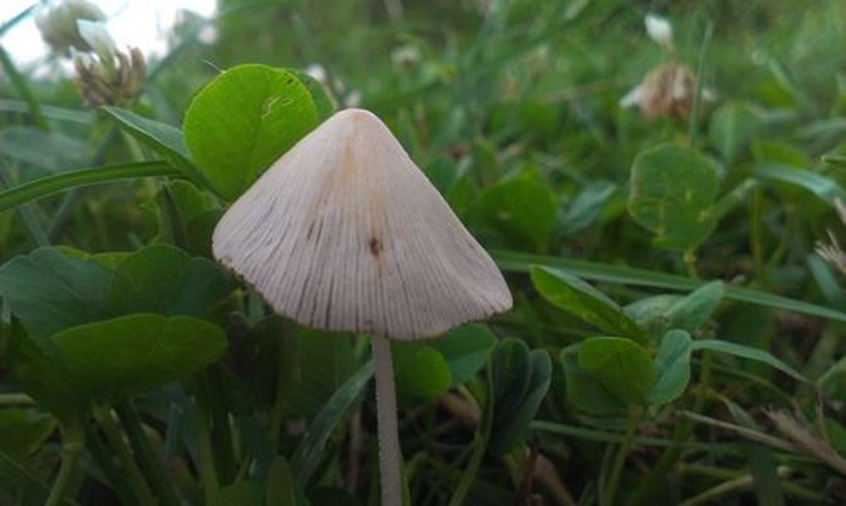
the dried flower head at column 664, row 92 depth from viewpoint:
26 centimetres
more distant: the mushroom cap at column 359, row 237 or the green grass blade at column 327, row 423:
The green grass blade
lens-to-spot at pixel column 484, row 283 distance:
15 centimetres
